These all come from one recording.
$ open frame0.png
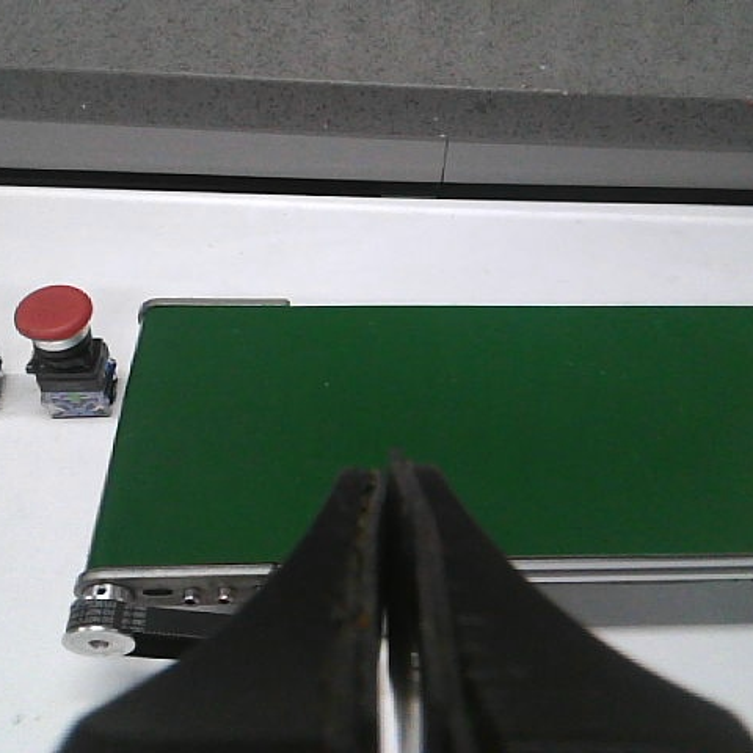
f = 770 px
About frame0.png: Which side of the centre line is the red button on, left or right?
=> left
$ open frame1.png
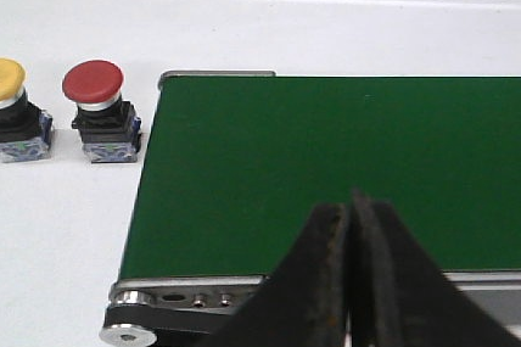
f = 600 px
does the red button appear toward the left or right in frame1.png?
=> left
